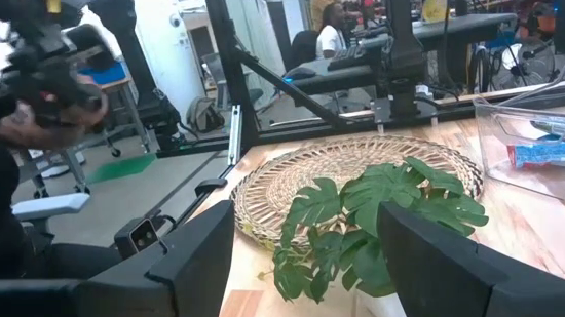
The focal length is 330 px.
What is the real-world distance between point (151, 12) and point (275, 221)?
15.527 feet

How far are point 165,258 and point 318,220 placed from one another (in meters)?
0.190

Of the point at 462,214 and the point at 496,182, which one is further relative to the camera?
the point at 496,182

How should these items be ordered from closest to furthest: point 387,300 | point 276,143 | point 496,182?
point 387,300
point 496,182
point 276,143

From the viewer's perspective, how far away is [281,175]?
607 millimetres

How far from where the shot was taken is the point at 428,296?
79mm

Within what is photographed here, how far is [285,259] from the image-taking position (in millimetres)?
273

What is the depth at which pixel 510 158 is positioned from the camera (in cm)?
46.3

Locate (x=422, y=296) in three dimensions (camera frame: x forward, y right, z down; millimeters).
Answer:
(82, 34, 34)

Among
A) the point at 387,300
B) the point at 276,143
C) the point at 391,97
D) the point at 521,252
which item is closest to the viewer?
the point at 387,300

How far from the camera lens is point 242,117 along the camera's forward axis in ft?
2.684

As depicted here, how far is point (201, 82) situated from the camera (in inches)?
196.48

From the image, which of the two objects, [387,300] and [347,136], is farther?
[347,136]

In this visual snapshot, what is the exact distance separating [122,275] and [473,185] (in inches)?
19.02

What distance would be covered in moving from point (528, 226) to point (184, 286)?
0.410 meters

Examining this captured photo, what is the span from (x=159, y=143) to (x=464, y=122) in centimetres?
73.9

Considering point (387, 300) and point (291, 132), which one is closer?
point (387, 300)

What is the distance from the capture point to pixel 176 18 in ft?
15.037

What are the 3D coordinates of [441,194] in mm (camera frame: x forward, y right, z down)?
(230, 108, 25)

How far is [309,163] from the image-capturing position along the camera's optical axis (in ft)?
2.079

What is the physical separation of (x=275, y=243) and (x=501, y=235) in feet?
0.817

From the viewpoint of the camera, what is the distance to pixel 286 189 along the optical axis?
553 mm

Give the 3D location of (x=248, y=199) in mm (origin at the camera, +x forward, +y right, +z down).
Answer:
(544, -56, 66)
